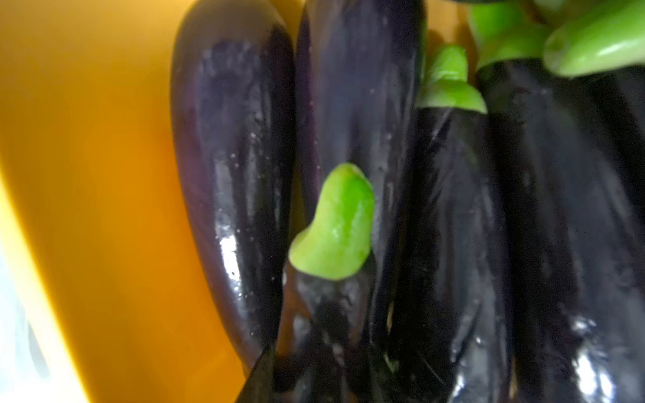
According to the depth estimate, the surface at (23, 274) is 5.9 cm from the camera.
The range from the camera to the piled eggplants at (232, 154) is 7.8 cm.
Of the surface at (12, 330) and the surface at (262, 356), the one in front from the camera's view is the surface at (262, 356).
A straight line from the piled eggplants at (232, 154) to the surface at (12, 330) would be 19.6 cm long.
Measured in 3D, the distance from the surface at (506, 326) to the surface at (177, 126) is 11.3 cm.
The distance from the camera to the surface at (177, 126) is 8.1 cm.
